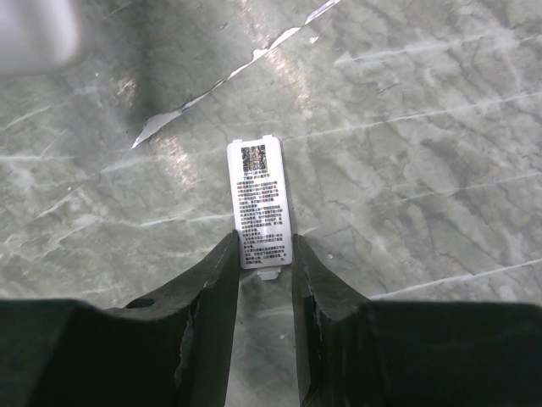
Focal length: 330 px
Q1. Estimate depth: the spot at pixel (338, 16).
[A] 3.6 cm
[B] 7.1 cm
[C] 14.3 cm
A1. [C]

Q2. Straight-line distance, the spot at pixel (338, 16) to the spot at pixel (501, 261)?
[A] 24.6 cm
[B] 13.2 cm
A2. [B]

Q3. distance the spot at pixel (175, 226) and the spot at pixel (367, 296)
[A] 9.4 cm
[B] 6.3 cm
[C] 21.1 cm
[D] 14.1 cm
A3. [A]

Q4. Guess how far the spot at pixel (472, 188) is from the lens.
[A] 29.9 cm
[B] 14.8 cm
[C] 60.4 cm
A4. [B]

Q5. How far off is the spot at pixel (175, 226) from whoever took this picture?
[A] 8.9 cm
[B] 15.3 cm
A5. [B]

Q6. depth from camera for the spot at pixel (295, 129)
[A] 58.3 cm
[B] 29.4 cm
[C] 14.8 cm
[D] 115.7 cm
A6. [C]

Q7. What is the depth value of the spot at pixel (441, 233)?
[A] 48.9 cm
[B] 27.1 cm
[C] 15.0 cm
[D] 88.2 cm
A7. [C]

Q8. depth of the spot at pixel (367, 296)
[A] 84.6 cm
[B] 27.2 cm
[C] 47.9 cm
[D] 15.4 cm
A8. [D]

